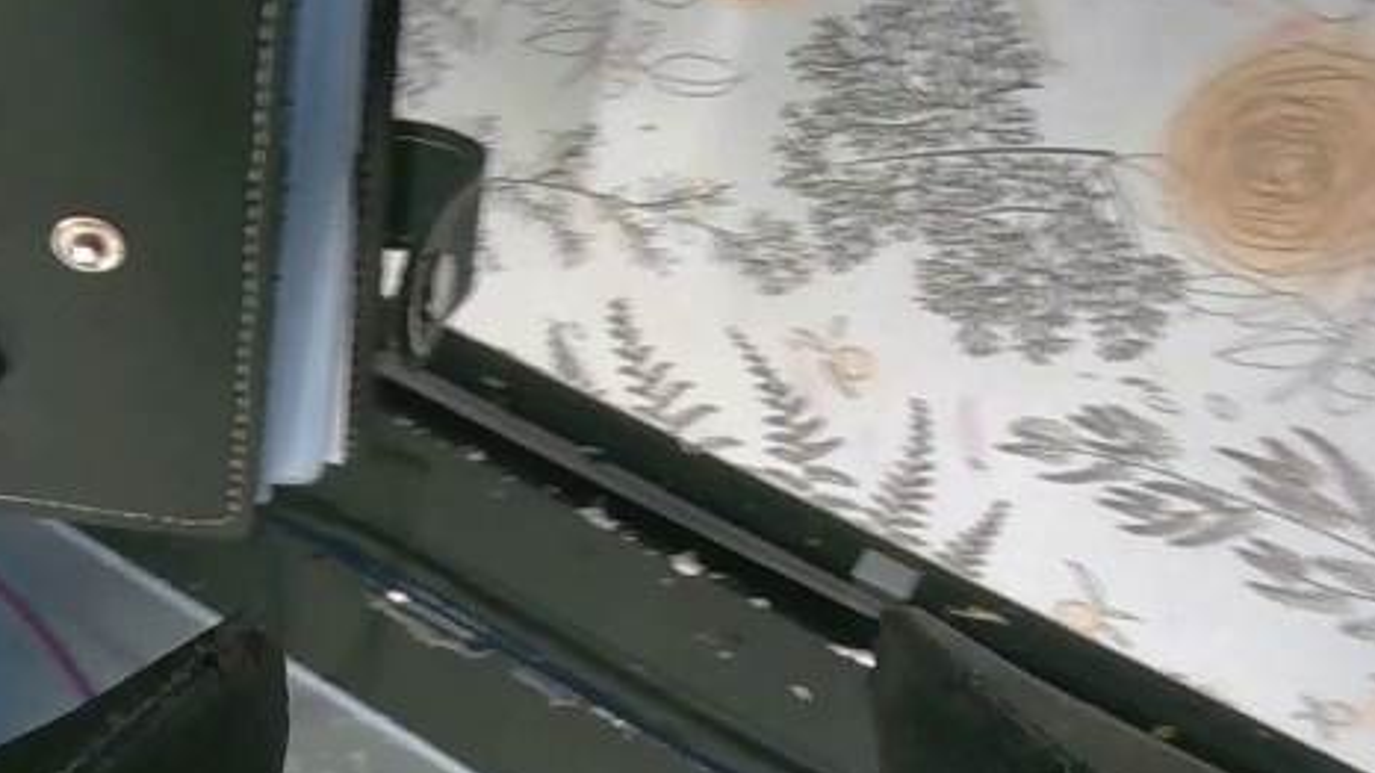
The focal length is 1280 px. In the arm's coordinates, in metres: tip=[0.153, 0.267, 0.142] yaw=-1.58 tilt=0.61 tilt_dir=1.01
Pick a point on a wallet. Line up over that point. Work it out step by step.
Wallet: pixel (89, 151)
Spot straight below the gripper: (946, 240)
Gap right in the picture: about -0.078 m
Gap up in the picture: about 0.042 m
Picture right, in the arm's axes = (cos(yaw), sin(yaw)) = (cos(-1.58), sin(-1.58)) = (-0.009, -1.000)
Picture up, in the arm's axes = (-sin(yaw), cos(yaw)) = (1.000, -0.009)
Move = gap right * picture right + gap up * picture up = -0.078 * (-0.009, -1.000) + 0.042 * (1.000, -0.009) = (0.043, 0.078) m
Goal = tip + move = (0.153, 0.267) + (0.043, 0.078) = (0.196, 0.345) m
Distance to move = sqrt(0.043^2 + 0.078^2) = 0.089 m
Lined up to begin with (within 0.02 m)? 0.089 >= 0.02, so no
